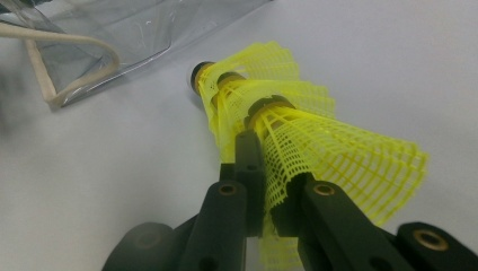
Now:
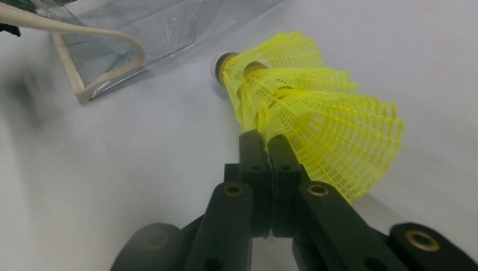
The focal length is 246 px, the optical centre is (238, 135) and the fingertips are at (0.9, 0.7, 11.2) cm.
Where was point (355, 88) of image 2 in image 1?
[333, 104]
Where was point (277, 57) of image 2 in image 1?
[254, 67]
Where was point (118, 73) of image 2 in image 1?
[92, 79]
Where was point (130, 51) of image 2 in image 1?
[104, 56]
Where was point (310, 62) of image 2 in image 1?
[287, 73]
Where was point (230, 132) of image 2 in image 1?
[205, 143]
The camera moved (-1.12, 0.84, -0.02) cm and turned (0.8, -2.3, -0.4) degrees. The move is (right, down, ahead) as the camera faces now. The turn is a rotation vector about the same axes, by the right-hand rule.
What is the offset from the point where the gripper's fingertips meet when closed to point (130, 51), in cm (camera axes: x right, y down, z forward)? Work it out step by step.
Match in image 1: (104, 56)
Lens distortion: small
Without the rotation = (104, 56) rotated by (-0.8, 2.3, 0.4) degrees = (118, 60)
Disparity in x = 118 − 130 = -12 px
Pixels from centre = 118 − 238 = -120 px
Depth = (focal length × move right − pixels from centre × move ahead) / disparity = (246 × (-1.12) − (-120) × (-0.02)) / (-12) = (-275.52 − 2.4) / (-12) = -277.92 / (-12) = 23.2 cm
Right of the camera = (x − centre x) × depth / focal length = (130 − 238) × 23.2 / 246 = -10.2 cm
Down from the camera = (y − centre y) × depth / focal length = (51 − 135) × 23.2 / 246 = -7.9 cm
From the fingertips = (right, down, depth) − fingertips = (-10.2, -7.9, 23.2) − (0.9, 0.7, 11.2) = (-11.1, -8.6, 12.0) cm
Would the fingertips close on that exact spot? no
